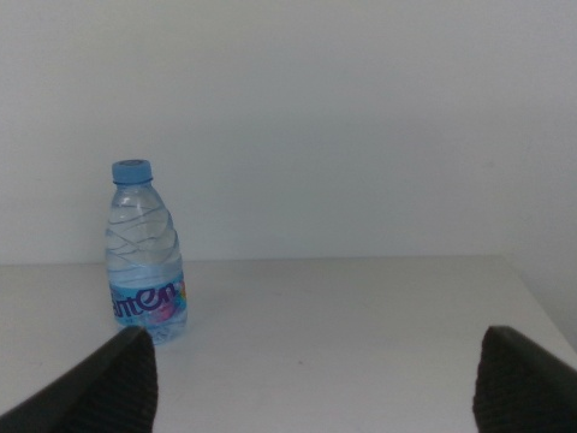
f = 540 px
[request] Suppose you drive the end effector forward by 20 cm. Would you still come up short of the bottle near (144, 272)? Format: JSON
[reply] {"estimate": true}
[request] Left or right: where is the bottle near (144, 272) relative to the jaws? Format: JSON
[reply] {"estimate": "left"}
